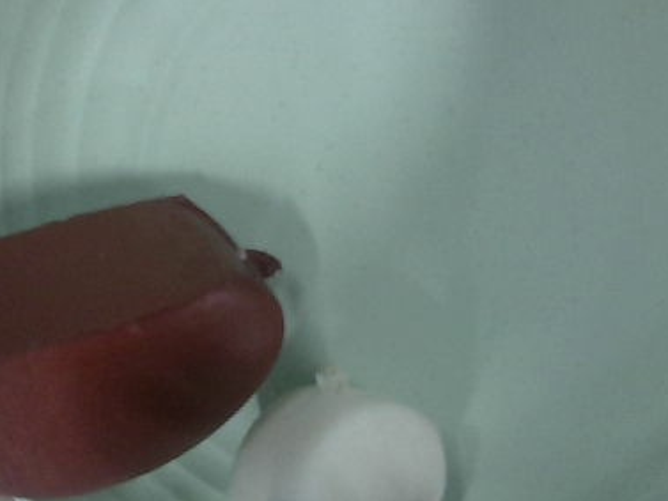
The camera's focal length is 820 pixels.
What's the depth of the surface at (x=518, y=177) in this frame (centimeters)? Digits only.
16.0
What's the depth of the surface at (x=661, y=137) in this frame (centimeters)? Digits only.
15.6
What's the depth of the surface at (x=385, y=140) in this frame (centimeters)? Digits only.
15.8
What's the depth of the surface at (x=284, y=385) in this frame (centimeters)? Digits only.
17.7
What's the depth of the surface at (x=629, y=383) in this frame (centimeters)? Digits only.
17.6
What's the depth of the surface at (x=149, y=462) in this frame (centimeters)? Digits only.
14.1
